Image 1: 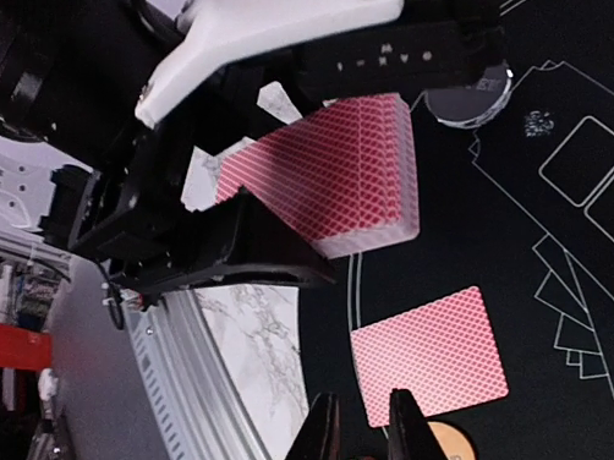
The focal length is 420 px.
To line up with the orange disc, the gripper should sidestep right.
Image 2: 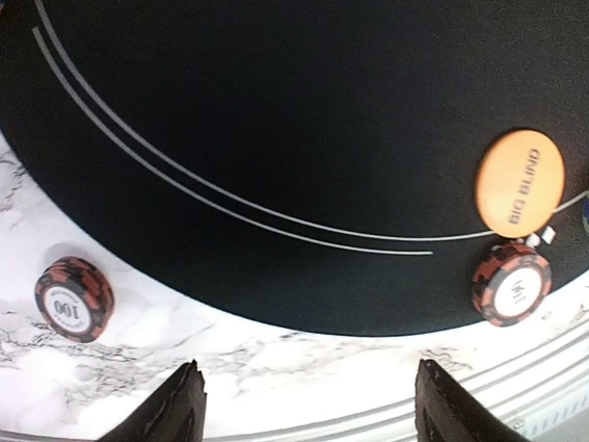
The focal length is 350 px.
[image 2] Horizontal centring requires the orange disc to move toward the left.
